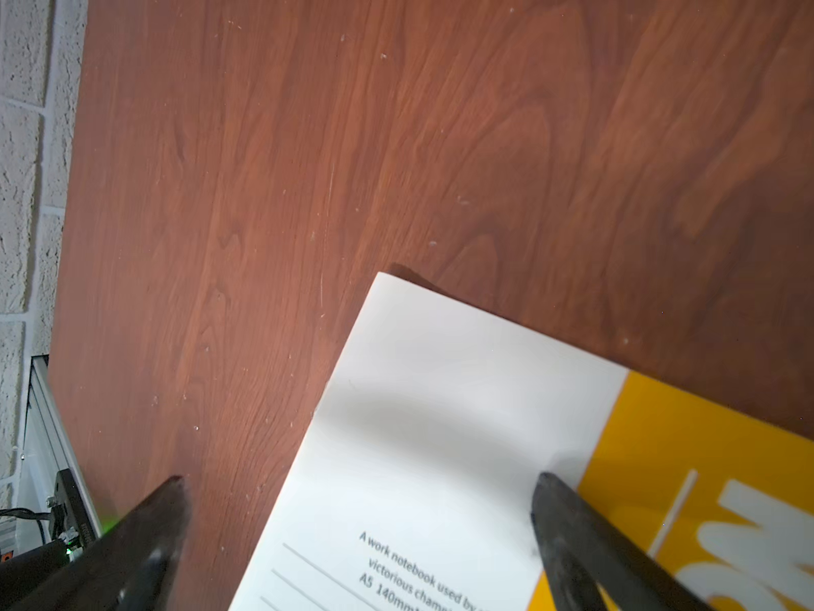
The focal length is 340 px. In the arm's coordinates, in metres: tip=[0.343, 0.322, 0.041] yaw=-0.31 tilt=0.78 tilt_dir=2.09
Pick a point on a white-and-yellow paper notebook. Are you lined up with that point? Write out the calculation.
White-and-yellow paper notebook: pixel (446, 423)
Spot straight below the gripper: (416, 459)
Gap right in the image ≈ 0.012 m
Gap up in the image ≈ 0.013 m
Image right, in the arm's axes = (cos(yaw), sin(yaw)) = (cos(-0.31), sin(-0.31)) = (0.952, -0.305)
Image up, in the arm's axes = (-sin(yaw), cos(yaw)) = (0.305, 0.952)
Move = gap right × image right + gap up × image up = 0.012 × (0.952, -0.305) + 0.013 × (0.305, 0.952) = (0.015, 0.009) m
Target = tip + move = (0.343, 0.322) + (0.015, 0.009) = (0.358, 0.331) m
Length of the move = √(0.015² + 0.009²) = 0.017 m
Lined up (within 0.02 m)? 0.017 < 0.02, so yes
